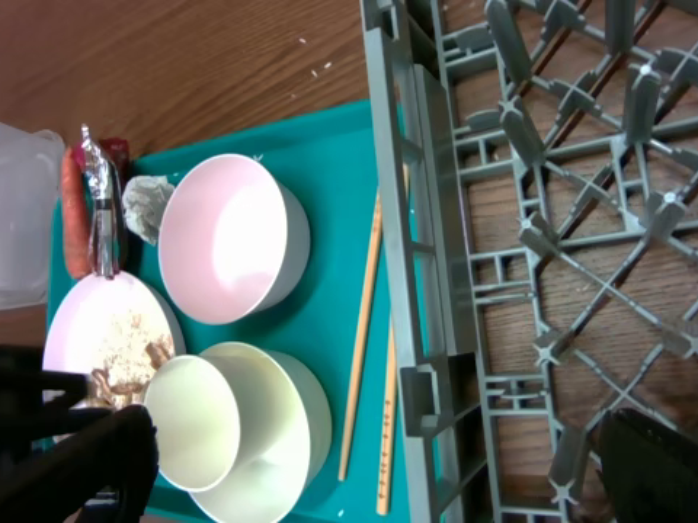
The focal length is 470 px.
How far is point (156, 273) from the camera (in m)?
0.420
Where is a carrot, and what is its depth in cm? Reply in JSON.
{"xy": [77, 231], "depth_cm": 44.1}
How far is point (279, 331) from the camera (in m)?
0.355
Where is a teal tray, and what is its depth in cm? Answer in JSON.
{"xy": [313, 146], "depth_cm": 35.8}
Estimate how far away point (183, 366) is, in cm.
27.4
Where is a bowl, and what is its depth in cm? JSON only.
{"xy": [234, 234], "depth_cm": 37.6}
